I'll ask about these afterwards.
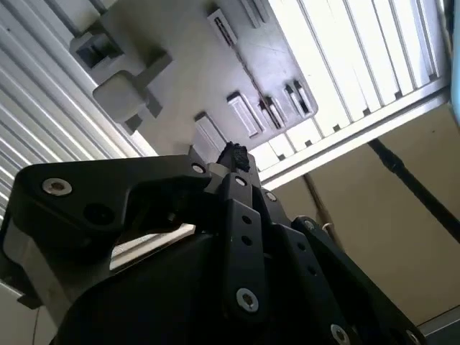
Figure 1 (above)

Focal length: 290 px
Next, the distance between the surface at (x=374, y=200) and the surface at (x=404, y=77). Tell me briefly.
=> Around 1186 millimeters, point to point.
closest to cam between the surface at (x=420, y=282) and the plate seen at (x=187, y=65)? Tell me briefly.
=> Closer: the plate seen at (x=187, y=65)
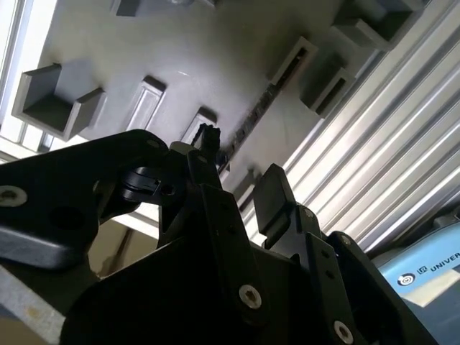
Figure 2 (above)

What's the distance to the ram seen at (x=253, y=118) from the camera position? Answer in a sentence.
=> It's roughly 226 millimeters from the lens.
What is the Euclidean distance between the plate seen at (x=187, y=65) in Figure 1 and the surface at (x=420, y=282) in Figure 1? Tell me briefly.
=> Best guess: 1941 millimeters.
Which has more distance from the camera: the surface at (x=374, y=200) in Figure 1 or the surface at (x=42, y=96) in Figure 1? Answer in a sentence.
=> The surface at (x=374, y=200) in Figure 1, it's more distant.
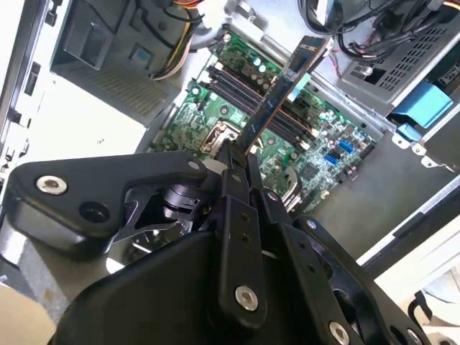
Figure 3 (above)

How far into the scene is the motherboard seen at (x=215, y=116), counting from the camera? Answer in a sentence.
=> The camera is 371 millimeters from the motherboard seen at (x=215, y=116).
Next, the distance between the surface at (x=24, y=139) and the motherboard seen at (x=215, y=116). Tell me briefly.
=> 210 millimeters or so.
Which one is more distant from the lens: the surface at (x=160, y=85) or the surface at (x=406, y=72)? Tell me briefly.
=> Looks like the surface at (x=160, y=85).
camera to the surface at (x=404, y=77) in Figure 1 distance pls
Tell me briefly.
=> Depth: 329 millimeters.
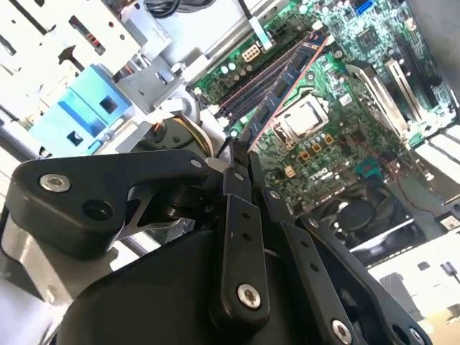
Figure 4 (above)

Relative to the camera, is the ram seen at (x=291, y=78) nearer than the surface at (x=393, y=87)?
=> Yep.
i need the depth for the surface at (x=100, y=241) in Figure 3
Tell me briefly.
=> Approximately 64 millimeters.
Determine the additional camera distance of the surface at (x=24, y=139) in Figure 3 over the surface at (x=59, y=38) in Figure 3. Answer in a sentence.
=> The gap is 35 millimeters.
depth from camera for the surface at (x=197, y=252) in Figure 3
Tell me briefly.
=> Roughly 78 millimeters.
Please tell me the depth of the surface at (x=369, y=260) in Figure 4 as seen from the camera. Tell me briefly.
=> Looks like 283 millimeters.
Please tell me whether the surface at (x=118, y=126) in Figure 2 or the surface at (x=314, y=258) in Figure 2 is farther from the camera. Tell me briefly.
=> The surface at (x=118, y=126) in Figure 2, I'd say.
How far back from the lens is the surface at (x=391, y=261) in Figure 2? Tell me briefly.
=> Maybe 281 millimeters.
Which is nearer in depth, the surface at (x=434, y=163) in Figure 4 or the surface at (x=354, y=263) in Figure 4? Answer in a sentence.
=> The surface at (x=354, y=263) in Figure 4 is closest.
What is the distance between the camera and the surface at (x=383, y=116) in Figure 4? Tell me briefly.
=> Roughly 297 millimeters from the viewpoint.
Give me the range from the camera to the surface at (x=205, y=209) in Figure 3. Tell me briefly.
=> 113 millimeters from the camera.
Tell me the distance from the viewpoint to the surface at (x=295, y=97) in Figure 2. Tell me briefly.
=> Somewhere near 225 millimeters.
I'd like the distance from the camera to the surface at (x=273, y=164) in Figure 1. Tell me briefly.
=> Looks like 393 millimeters.
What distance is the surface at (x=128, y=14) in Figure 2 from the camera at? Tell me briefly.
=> Roughly 182 millimeters from the viewpoint.
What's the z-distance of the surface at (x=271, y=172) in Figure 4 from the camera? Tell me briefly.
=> Approximately 405 millimeters.
